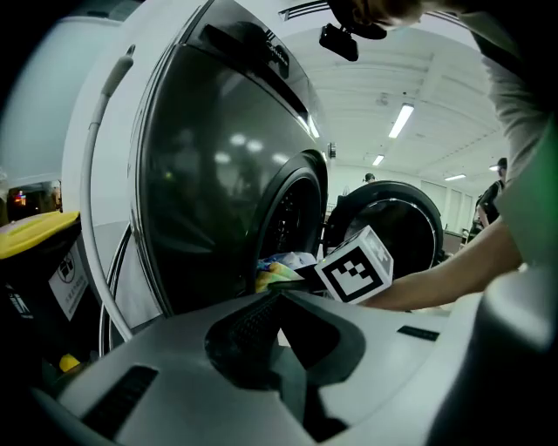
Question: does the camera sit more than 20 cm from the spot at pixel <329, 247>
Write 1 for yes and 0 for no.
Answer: 1

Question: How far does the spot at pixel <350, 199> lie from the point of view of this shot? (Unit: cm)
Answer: About 44.3 cm.

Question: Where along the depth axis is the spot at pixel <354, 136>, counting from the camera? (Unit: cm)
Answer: About 319.6 cm.

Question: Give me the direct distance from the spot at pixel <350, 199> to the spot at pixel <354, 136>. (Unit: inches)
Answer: About 168.8 in.

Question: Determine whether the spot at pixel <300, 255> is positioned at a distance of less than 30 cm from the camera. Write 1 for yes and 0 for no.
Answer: 0

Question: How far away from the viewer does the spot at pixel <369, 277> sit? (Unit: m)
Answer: About 0.126 m.

